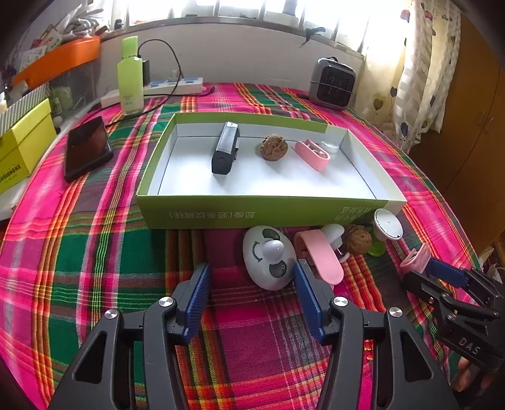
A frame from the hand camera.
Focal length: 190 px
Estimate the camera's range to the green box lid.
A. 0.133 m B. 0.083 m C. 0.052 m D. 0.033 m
A
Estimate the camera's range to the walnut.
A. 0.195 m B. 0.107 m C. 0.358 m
A
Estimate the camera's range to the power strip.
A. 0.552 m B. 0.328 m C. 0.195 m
B
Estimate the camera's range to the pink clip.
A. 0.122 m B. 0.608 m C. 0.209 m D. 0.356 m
C
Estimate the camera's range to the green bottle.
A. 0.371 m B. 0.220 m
B
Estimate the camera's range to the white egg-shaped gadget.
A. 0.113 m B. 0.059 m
A
